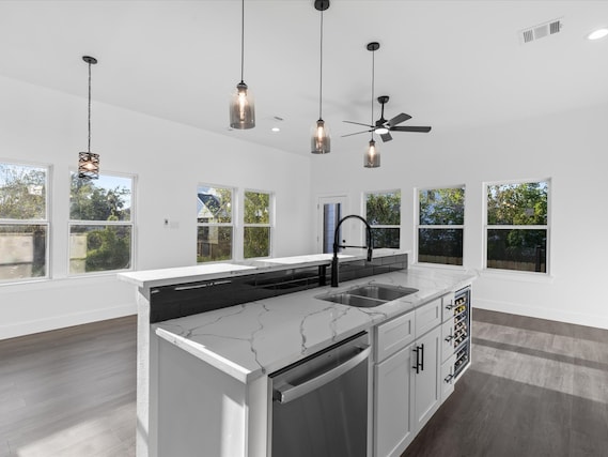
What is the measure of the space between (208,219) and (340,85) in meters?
3.23

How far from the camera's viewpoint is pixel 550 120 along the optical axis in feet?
15.8

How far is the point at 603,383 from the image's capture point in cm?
289

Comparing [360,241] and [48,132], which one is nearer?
[48,132]

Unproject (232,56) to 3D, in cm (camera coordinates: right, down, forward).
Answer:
(-69, -165, 312)

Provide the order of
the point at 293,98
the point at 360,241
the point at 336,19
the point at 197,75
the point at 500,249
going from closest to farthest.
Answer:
the point at 336,19
the point at 197,75
the point at 293,98
the point at 500,249
the point at 360,241

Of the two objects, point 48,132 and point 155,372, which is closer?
point 155,372

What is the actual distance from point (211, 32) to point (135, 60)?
0.98 m

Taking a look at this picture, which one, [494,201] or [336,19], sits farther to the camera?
[494,201]

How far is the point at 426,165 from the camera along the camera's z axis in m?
5.91

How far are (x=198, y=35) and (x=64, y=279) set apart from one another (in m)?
3.33

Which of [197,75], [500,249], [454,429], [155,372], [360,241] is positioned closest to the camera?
[155,372]

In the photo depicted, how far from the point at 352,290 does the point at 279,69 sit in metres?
2.42

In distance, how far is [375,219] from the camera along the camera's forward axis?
6704 millimetres

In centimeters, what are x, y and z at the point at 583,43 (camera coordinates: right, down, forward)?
(242, -160, 295)

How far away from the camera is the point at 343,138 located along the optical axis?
593 cm

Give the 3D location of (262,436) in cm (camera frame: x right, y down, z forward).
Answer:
(-14, 67, 106)

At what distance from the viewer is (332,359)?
4.31 ft

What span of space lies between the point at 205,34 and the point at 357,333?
8.88 feet

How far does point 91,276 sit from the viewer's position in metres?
4.23

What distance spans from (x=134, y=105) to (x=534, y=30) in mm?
4473

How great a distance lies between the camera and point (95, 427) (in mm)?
2031

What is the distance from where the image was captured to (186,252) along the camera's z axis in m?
5.28
